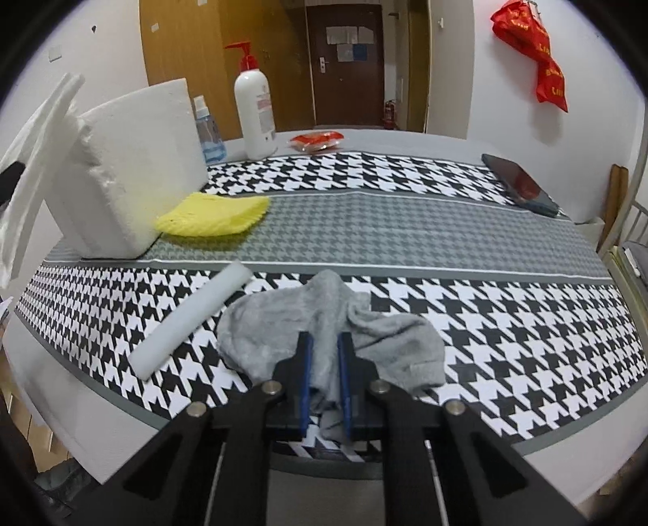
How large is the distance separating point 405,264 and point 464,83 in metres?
1.327

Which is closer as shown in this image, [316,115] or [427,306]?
[427,306]

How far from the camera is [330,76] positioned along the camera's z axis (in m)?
2.655

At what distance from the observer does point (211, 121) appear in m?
0.324

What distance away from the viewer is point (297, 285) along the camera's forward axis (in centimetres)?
16.1

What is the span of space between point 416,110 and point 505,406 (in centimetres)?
277.6

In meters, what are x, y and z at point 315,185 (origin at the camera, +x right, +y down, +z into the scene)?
(-0.010, -0.097, 0.258)

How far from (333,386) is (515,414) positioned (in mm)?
103

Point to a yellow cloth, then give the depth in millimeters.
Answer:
(215,215), 198 millimeters

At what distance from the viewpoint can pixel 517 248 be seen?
6.75 inches

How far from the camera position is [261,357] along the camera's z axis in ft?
0.361

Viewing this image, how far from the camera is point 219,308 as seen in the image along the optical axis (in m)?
0.152

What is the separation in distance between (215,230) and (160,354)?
0.348 ft

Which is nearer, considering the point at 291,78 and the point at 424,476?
the point at 424,476

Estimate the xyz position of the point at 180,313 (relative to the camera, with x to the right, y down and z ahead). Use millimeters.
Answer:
(-90, 24, 136)

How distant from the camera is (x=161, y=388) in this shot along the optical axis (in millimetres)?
113

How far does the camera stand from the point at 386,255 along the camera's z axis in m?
0.175

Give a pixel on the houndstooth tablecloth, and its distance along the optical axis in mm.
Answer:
[506, 324], 126 mm

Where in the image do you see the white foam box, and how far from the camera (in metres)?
(134,178), 0.169 metres

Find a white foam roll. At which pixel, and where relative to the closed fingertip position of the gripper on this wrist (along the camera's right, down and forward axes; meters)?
[190,320], offset (-0.084, -0.009, 0.008)

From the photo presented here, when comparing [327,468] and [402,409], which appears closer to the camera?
[402,409]

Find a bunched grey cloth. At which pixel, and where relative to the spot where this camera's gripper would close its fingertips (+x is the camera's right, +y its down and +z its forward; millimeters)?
[324,336], offset (-1, -10, -22)
